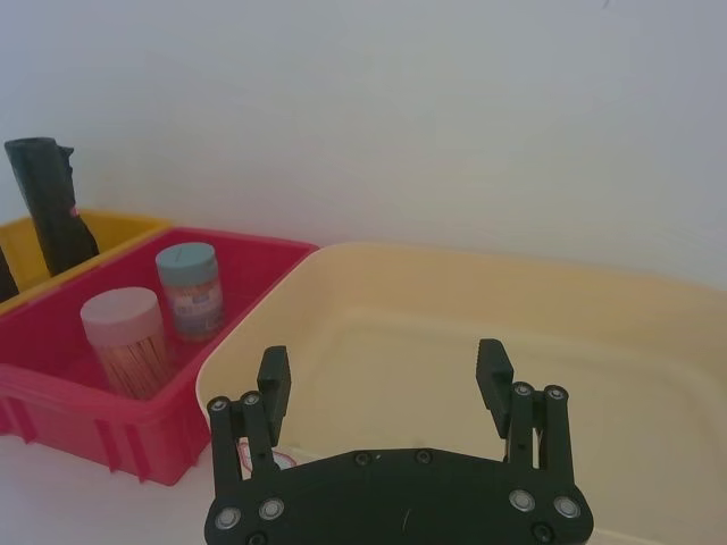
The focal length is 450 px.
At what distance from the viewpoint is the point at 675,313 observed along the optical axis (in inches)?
14.10

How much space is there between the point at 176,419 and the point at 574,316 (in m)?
0.323

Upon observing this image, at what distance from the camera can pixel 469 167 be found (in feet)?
1.329

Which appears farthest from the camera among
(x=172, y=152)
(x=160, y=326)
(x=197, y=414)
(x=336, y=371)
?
(x=172, y=152)

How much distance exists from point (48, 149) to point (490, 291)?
437 mm

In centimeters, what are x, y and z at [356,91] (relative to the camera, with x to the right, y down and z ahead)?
(-0.9, -16.6, 40.8)

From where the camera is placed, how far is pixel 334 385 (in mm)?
362

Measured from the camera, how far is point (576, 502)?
0.340 feet

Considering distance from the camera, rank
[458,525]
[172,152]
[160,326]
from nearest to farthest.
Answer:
[458,525] < [160,326] < [172,152]

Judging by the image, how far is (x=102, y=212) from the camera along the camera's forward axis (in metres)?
0.513

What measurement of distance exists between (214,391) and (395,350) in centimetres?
17.7

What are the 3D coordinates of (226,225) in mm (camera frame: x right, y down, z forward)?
(-159, -54, 511)

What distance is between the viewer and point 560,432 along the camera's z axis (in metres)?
0.136

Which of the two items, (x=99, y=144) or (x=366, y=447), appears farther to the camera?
(x=99, y=144)

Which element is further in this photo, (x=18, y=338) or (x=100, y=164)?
(x=100, y=164)

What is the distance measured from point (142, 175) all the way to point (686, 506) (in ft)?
1.888

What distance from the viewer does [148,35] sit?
0.445 metres

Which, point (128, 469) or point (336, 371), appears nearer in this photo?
point (128, 469)

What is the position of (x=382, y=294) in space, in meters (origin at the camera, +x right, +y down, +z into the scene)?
(0.016, 0.022, 0.432)

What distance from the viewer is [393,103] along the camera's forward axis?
402 millimetres

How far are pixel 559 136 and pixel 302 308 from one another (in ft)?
0.854

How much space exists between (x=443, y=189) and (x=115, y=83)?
37.1cm

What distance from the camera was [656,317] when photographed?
1.198 ft
